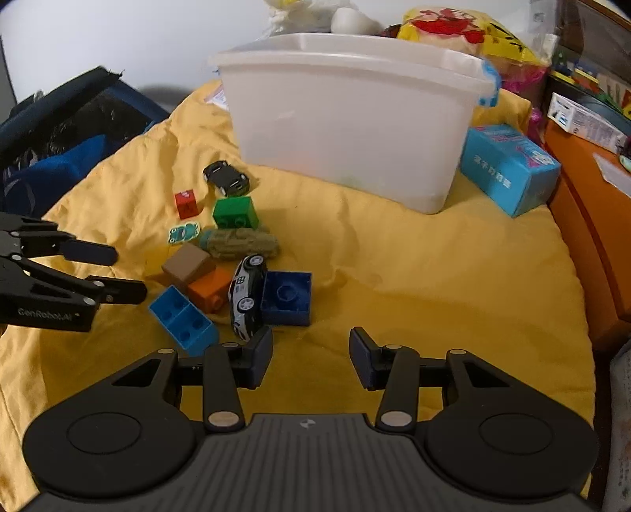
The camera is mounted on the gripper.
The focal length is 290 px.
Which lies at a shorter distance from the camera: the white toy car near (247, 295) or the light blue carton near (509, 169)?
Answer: The white toy car
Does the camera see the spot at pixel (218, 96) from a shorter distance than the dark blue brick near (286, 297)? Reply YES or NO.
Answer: NO
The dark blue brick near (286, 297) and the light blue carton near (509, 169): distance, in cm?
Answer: 25.5 centimeters
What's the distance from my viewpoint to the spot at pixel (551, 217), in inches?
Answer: 9.8 inches
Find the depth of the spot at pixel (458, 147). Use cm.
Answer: 20.3 centimeters
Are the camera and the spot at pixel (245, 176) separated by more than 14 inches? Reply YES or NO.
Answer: NO
